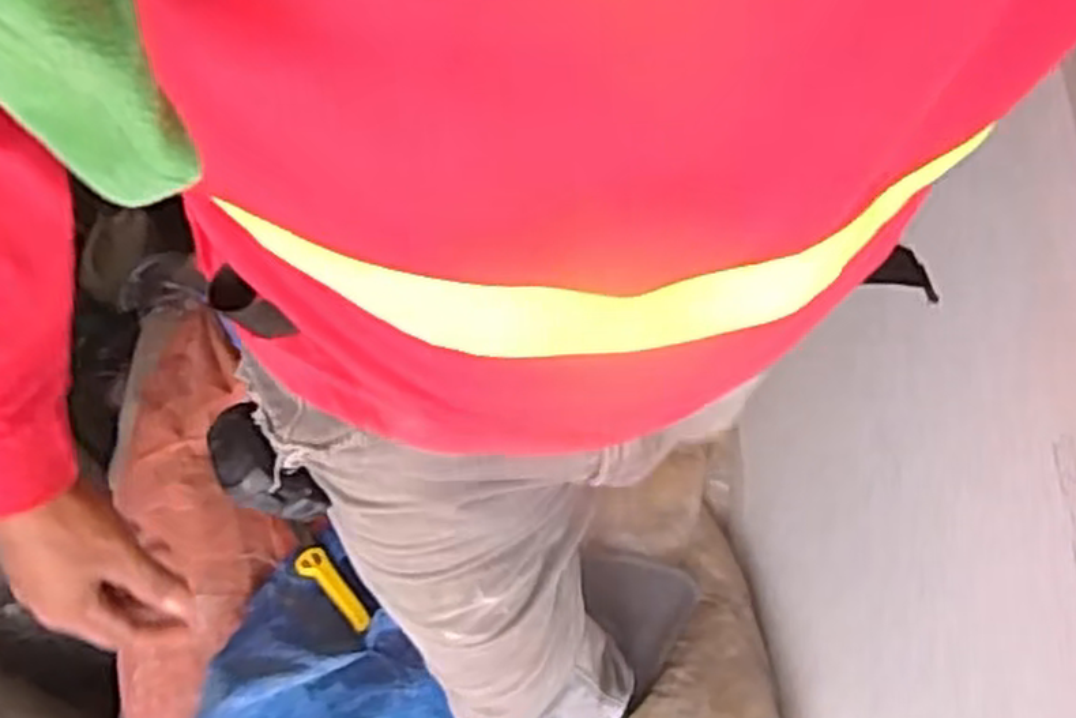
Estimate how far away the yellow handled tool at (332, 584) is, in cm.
111.3
